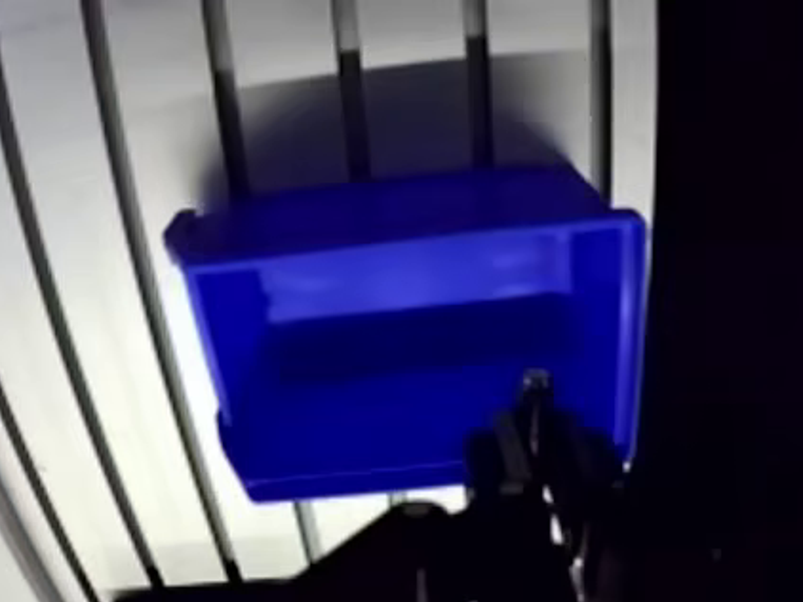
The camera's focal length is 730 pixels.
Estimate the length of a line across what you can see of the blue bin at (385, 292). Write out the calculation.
Real size ≈ 11.7 cm
Edge pixels: (399, 180), (435, 485)
Apparent size = sqrt((435 - 399)^2 + (485 - 180)^2) = 307 px
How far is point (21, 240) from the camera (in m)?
0.294
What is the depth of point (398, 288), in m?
0.313
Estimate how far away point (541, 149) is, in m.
0.286
